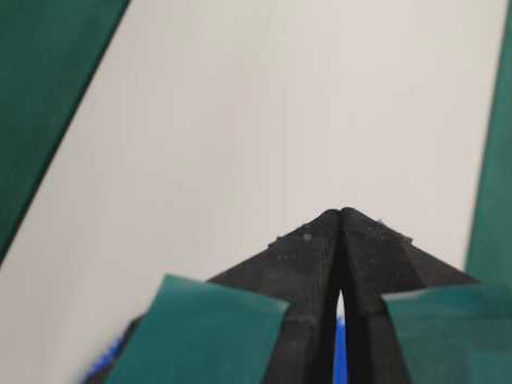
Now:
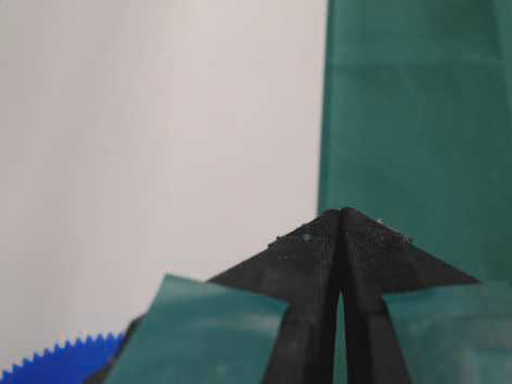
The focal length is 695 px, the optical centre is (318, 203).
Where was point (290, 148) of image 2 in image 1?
[455, 119]
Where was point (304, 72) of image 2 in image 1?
[477, 35]
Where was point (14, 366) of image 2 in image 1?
hidden
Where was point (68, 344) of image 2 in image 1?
hidden
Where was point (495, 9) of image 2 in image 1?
out of view
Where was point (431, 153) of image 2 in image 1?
out of view
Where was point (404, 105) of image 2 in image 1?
out of view
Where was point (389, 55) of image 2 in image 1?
out of view
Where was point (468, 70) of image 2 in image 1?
out of view
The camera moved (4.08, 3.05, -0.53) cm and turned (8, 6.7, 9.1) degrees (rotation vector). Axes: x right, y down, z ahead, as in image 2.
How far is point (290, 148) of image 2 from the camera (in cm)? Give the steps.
Same point in image 1: (455, 119)
Lens distortion: small
With the camera's turn undone = (455, 119) rotated by (-8, -6.7, -9.1) degrees = (365, 203)
Shift in x = 365 - 290 = 75 px
Pixels from centre = 365 - 318 = 47 px
Depth = (focal length * move right - pixels from centre * move ahead) / shift = (695 * 4.08 - 47 * (-0.53)) / 75 = (2835.6 - (-24.91)) / 75 = 2860.51 / 75 = 38.1 cm
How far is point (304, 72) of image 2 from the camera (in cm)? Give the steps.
Same point in image 1: (477, 35)
Lens distortion: small
With the camera's turn undone = (477, 35) rotated by (-8, -6.7, -9.1) degrees = (371, 121)
Shift in x = 371 - 304 = 67 px
Pixels from centre = 371 - 318 = 53 px
Depth = (focal length * move right - pixels from centre * move ahead) / shift = (695 * 4.08 - 53 * (-0.53)) / 67 = (2835.6 - (-28.09)) / 67 = 2863.69 / 67 = 42.7 cm
